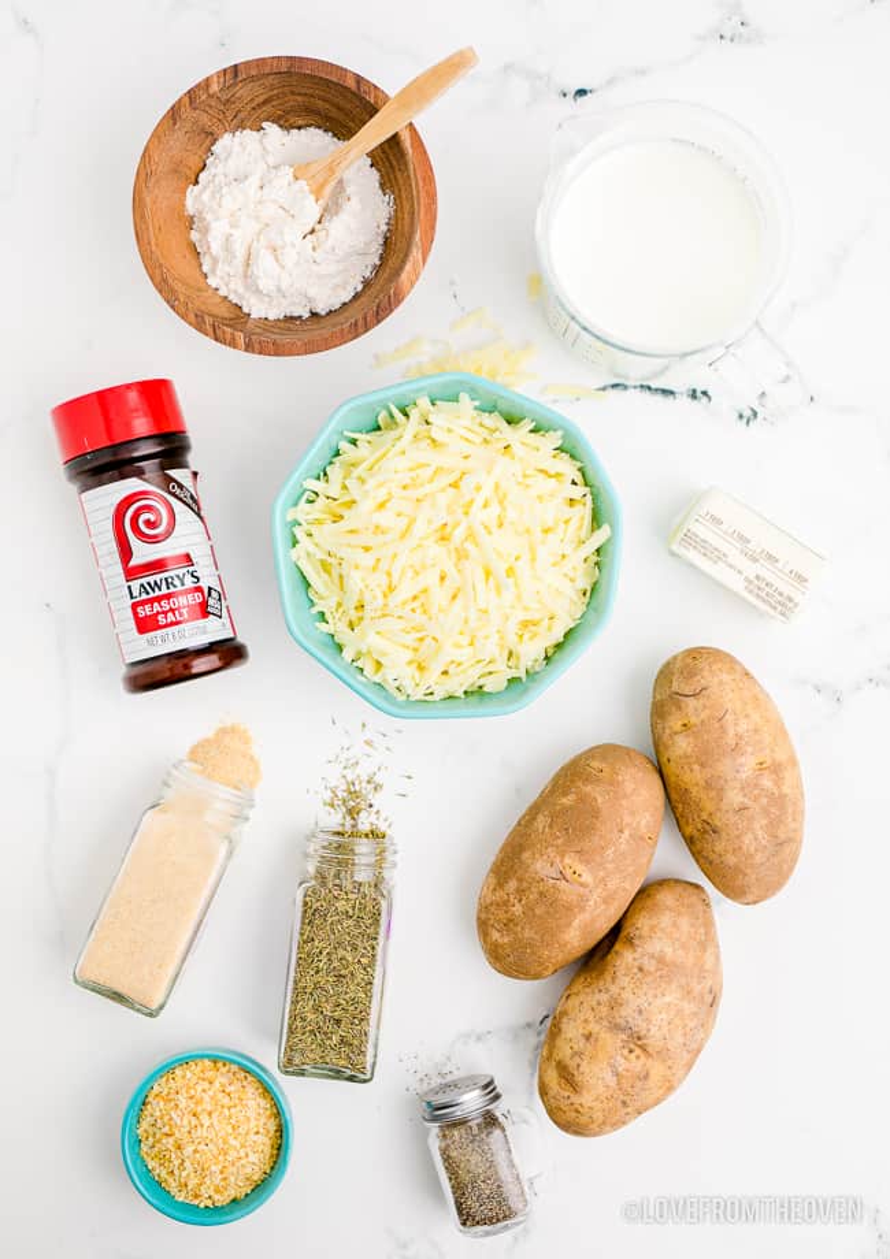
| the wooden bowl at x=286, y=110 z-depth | 68.1 cm |
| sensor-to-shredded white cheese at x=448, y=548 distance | 65.7 cm |
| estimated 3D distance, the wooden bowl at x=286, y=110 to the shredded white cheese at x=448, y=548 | 21.5 cm |
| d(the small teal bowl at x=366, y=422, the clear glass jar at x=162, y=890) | 23.6 cm |
